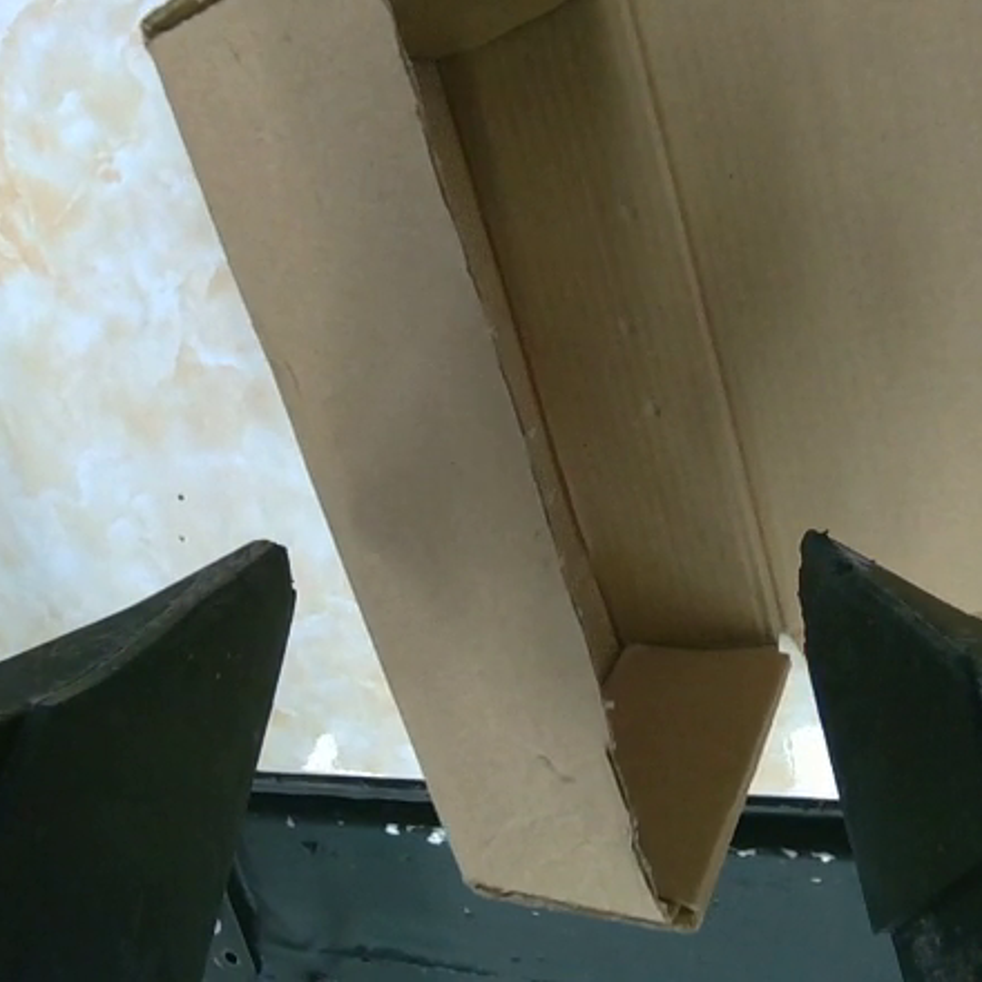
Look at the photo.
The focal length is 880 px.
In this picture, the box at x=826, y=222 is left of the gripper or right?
right

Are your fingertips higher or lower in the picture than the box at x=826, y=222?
lower

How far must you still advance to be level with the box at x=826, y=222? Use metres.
0.090

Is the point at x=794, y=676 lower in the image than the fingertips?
yes

